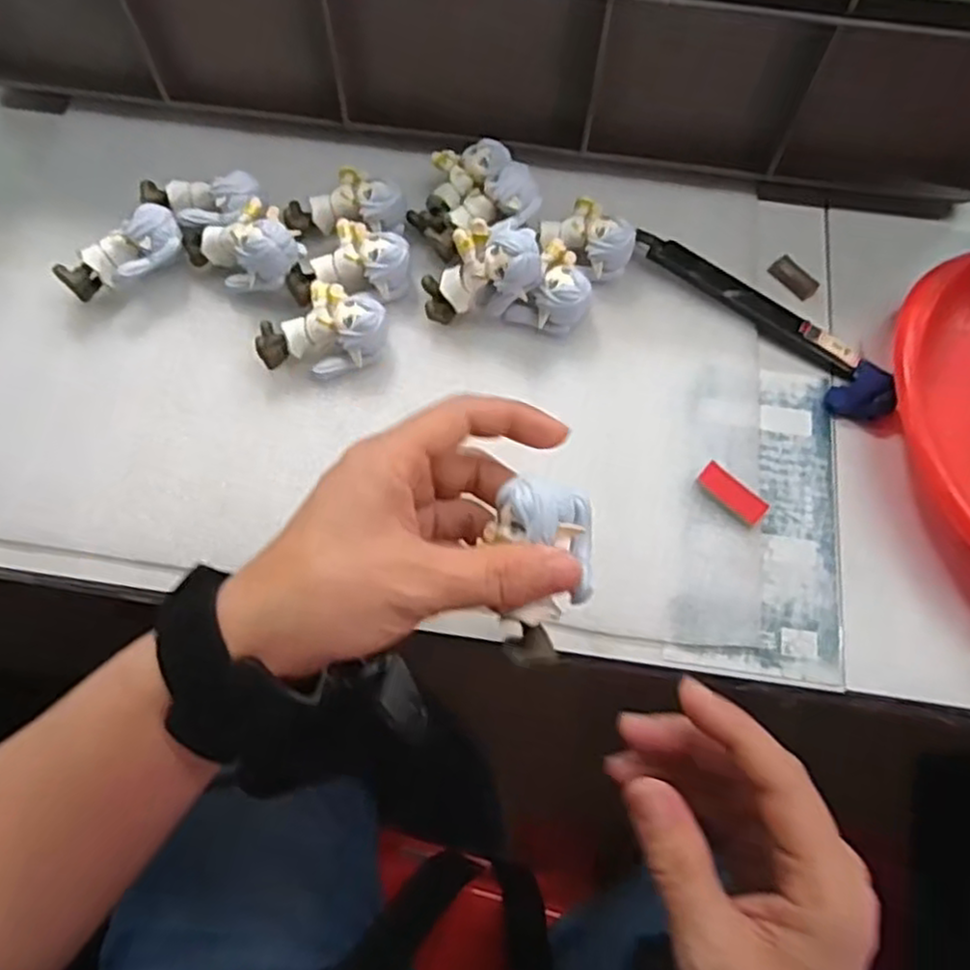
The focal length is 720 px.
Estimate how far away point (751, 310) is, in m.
0.373
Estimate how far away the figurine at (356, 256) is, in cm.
37.4
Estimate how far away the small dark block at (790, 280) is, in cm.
39.6
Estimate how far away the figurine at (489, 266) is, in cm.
36.2
